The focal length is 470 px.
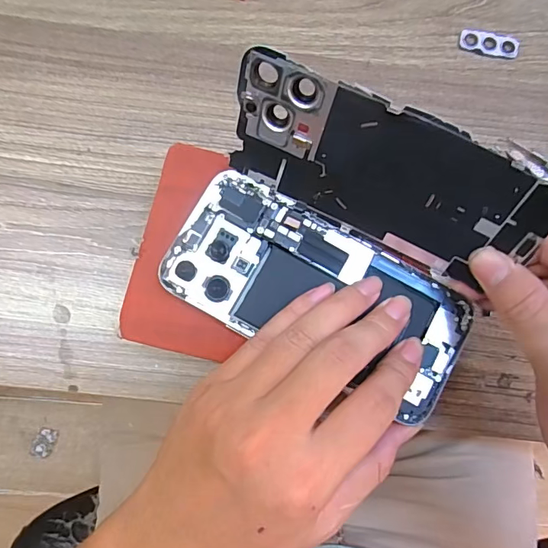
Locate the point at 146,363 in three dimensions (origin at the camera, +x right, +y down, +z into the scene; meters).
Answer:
(-0.078, 0.055, 0.287)

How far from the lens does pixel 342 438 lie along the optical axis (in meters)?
0.197

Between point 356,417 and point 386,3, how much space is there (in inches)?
11.49

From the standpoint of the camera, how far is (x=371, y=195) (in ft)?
0.770

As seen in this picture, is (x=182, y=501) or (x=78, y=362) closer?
(x=182, y=501)

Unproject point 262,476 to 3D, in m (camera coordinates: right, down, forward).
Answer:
(-0.005, 0.083, 0.189)

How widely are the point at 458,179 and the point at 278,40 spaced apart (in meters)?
0.183

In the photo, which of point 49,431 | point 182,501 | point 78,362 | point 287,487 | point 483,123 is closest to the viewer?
point 287,487

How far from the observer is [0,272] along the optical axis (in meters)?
0.291

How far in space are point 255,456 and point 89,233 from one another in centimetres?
18.3

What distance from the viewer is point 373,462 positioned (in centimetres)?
23.4

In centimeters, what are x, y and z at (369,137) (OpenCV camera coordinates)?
(4.4, -6.3, 21.6)

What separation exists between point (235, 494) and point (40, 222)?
0.683 ft

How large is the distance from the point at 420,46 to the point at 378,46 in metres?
0.030

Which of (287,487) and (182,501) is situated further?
(182,501)

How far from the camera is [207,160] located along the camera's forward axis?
26.4 centimetres

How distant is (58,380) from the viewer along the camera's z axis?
28.1cm

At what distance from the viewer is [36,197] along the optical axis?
0.298m

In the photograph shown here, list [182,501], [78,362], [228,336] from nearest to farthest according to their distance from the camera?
[182,501] < [228,336] < [78,362]

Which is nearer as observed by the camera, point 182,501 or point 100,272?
point 182,501

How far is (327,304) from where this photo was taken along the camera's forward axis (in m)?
0.231

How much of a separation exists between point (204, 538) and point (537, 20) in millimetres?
396

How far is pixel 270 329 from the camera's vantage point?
0.234m
